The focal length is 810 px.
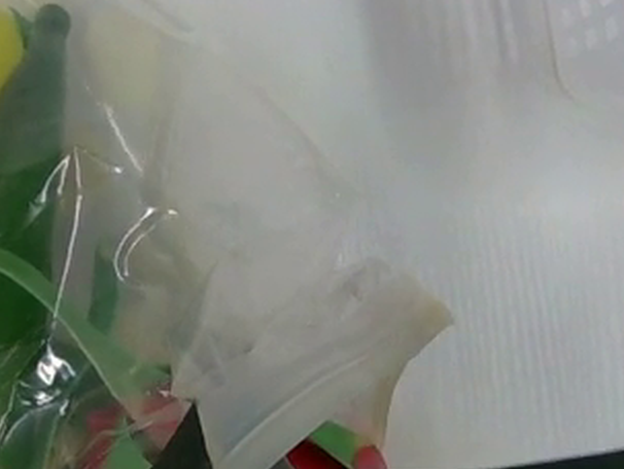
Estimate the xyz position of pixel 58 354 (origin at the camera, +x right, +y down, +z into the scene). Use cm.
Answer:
(-7.0, 3.3, 21.4)

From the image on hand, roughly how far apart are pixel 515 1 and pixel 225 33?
0.364 ft

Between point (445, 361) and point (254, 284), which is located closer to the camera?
point (254, 284)

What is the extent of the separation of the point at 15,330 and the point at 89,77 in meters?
0.09

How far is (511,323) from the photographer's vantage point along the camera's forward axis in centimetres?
30.3

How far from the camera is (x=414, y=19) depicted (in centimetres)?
29.4

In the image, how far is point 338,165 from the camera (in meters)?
0.28

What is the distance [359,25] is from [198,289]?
10.7 centimetres

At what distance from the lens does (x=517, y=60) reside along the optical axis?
309 mm

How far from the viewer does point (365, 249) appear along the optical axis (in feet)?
0.93

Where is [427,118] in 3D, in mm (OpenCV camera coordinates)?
(40, -40, 294)

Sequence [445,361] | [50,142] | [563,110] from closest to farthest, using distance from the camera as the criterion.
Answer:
[50,142] → [445,361] → [563,110]

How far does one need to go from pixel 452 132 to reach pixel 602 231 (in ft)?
0.24

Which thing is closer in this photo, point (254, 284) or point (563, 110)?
point (254, 284)

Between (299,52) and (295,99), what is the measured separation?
0.62 inches

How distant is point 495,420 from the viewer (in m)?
0.30

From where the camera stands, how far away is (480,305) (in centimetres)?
29.9

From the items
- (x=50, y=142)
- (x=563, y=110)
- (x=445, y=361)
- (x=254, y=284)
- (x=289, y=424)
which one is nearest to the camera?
(x=289, y=424)

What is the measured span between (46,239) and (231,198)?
0.205 feet

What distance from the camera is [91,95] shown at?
250mm

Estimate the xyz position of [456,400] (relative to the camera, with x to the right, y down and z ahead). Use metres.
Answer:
(0.052, 0.060, 0.293)

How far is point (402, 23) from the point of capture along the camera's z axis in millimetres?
292

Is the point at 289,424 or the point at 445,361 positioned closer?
the point at 289,424
